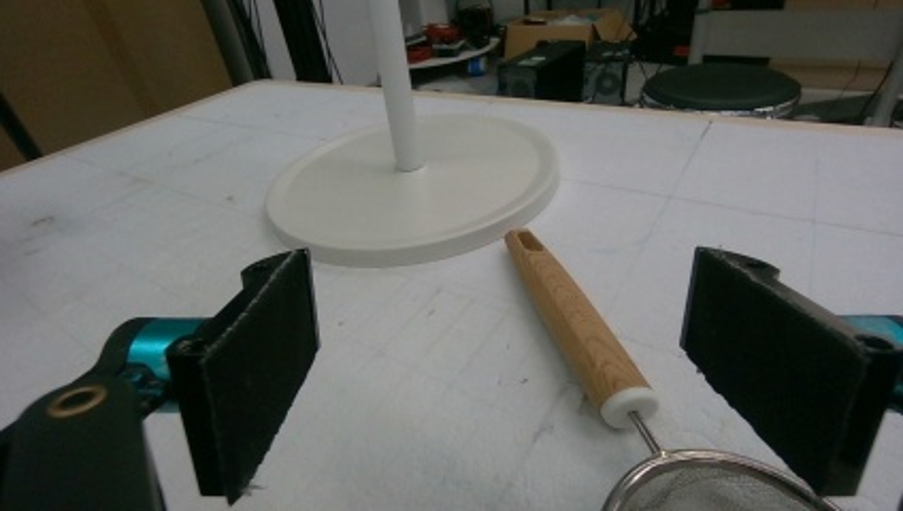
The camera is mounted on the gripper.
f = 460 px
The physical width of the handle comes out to two centimetres.
